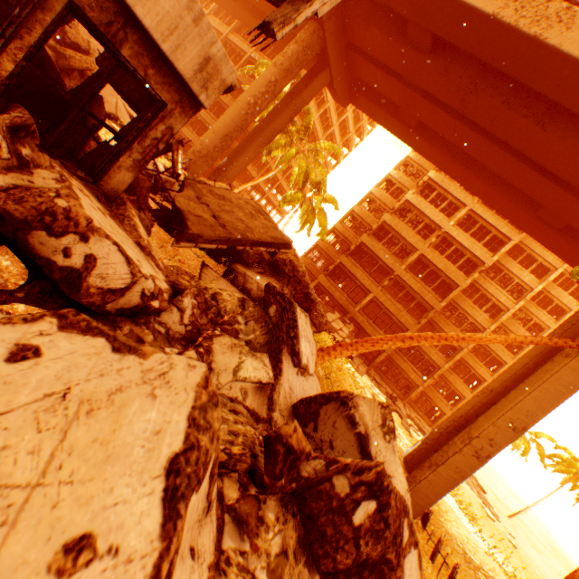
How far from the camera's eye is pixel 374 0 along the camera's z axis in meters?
16.3

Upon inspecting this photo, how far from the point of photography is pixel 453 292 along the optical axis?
87.2 ft

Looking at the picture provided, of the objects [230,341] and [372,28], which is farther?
[372,28]

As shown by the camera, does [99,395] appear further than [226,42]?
No

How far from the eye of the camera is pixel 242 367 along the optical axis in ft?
12.7

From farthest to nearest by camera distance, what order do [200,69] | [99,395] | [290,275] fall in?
[290,275]
[200,69]
[99,395]

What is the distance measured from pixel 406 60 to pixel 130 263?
21940 mm

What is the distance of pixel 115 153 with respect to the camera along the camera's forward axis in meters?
4.13

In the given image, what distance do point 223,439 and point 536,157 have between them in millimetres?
20954

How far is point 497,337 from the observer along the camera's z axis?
792 cm

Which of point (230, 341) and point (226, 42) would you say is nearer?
point (230, 341)

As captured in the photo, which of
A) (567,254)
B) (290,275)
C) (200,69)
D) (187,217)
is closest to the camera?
(200,69)

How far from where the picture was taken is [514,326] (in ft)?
109

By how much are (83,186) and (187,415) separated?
3625mm

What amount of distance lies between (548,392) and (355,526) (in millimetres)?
15484

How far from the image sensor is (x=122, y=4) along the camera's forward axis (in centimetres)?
304

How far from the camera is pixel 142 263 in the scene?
3240 mm

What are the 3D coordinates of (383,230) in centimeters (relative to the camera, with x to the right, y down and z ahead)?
(1042, -659, 3222)

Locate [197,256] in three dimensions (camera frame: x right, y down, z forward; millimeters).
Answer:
(-2424, -872, 7641)

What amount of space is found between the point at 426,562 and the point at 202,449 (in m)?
16.2

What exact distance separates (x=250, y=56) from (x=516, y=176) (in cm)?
3255

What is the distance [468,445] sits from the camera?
1327cm

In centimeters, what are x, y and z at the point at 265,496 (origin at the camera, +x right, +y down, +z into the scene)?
(-16, 138, 194)
